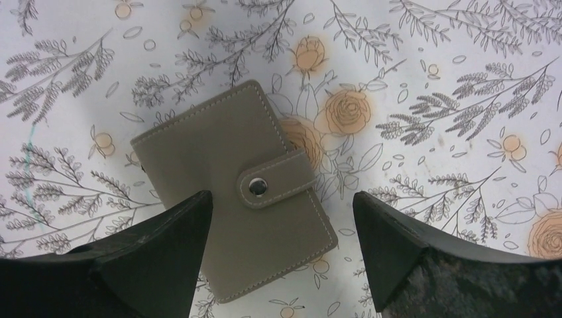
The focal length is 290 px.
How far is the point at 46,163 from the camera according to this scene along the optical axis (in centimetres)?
16.5

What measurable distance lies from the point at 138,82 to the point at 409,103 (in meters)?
0.158

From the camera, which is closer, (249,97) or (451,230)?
(249,97)

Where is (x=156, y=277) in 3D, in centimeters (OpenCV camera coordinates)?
(-3.8, 3.5, 8.5)

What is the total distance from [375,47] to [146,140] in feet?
0.447

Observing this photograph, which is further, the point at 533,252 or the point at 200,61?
the point at 533,252

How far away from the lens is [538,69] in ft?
0.557

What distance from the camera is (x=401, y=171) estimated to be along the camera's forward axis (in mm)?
173

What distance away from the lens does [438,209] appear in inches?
6.96

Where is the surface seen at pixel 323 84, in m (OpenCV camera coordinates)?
(0.023, -0.045, 0.166)

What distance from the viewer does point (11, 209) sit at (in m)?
0.167

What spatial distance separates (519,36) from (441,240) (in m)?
0.159

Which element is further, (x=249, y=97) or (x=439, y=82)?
(x=439, y=82)

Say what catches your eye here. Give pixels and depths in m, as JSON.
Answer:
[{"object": "short strap", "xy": [285, 177], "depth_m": 0.150}, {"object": "round metal snap", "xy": [257, 187], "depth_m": 0.150}, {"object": "card holder", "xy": [219, 159], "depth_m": 0.149}]

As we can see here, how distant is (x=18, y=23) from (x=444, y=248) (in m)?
0.227

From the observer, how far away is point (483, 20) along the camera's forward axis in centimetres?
16.5

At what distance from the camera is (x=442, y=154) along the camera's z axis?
0.173 metres

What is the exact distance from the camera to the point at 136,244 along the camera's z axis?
79mm
